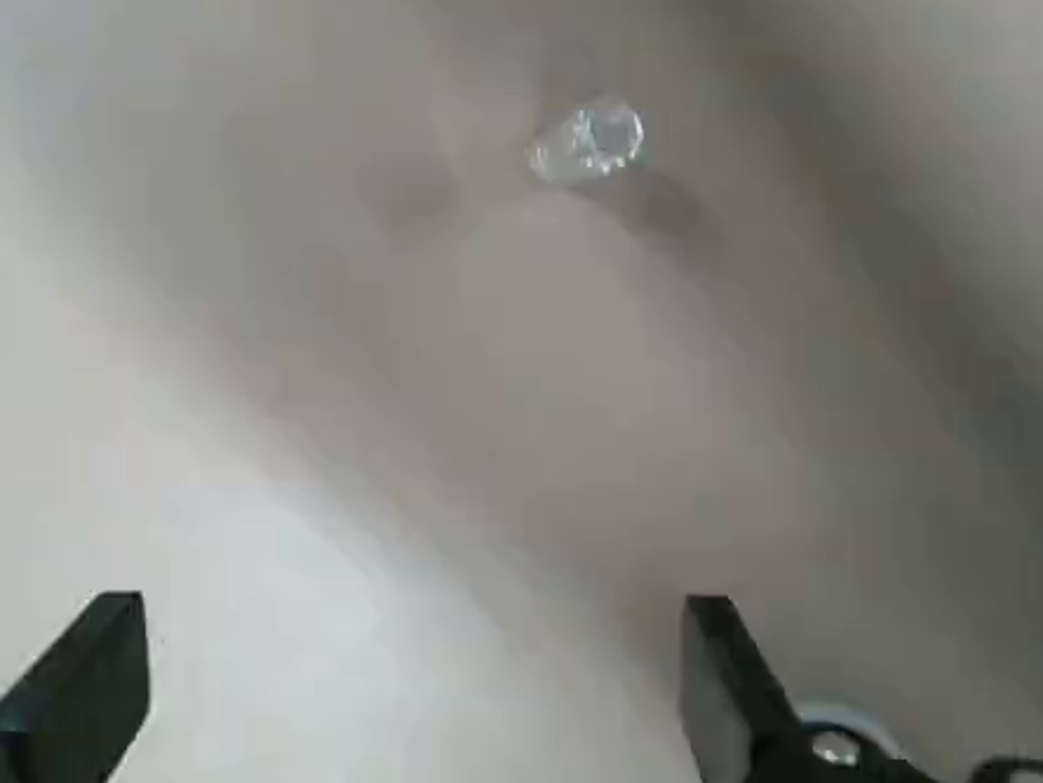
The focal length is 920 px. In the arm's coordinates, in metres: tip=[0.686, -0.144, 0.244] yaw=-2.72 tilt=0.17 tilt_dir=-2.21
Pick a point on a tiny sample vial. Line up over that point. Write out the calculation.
Tiny sample vial: pixel (588, 142)
Spot straight below the gripper: (376, 403)
Gap right in the image ~ 0.094 m
Gap up in the image ~ 0.114 m
Image right, in the arm's axes = (cos(yaw), sin(yaw)) = (cos(-2.72), sin(-2.72)) = (-0.912, -0.409)
Image up, in the arm's axes = (-sin(yaw), cos(yaw)) = (0.409, -0.912)
Move = gap right * image right + gap up * image up = 0.094 * (-0.912, -0.409) + 0.114 * (0.409, -0.912) = (-0.039, -0.142) m
Target = tip + move = (0.686, -0.144) + (-0.039, -0.142) = (0.647, -0.286) m
Distance to move = sqrt((-0.039)**2 + (-0.142)**2) = 0.147 m
Lined up before moving (within 0.02 m)? 0.147 >= 0.02, so no
